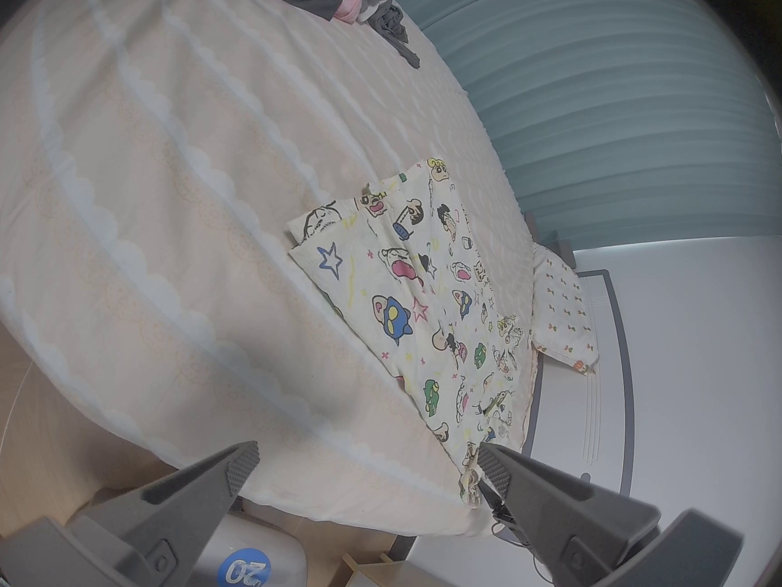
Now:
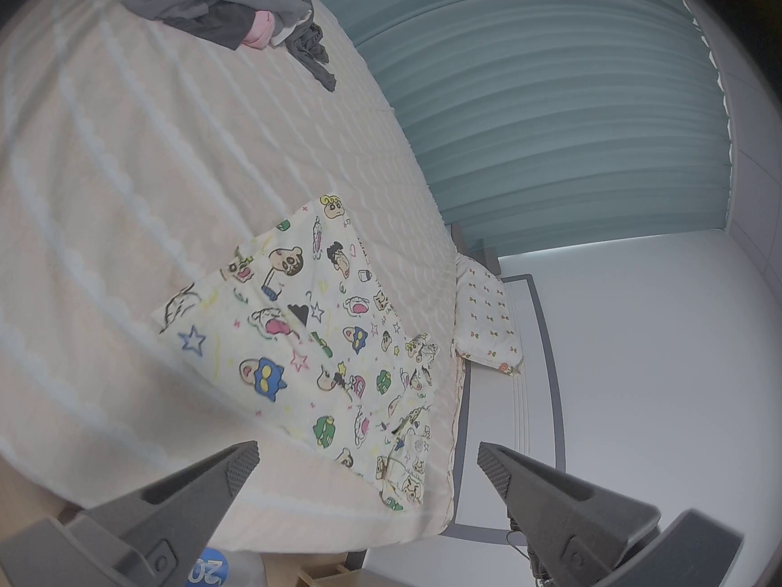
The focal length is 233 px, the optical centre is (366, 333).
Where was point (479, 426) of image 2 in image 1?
[547, 426]
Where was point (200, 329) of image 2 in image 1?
[338, 249]
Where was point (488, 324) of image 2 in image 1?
[565, 317]
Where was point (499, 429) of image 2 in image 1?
[567, 432]
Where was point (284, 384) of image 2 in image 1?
[410, 330]
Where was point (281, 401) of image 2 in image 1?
[404, 348]
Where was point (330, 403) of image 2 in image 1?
[440, 365]
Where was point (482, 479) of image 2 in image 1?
hidden
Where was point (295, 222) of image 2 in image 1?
[410, 176]
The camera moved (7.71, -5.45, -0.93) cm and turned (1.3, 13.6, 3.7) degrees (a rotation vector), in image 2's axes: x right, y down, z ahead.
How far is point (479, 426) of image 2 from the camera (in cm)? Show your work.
In image 1: (547, 426)
Lens distortion: too large to triangulate
Depth by eye ≈ 95.9 cm
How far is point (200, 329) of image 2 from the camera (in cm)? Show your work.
In image 1: (338, 249)
Lens distortion: too large to triangulate
Depth by eye ≈ 17.6 cm
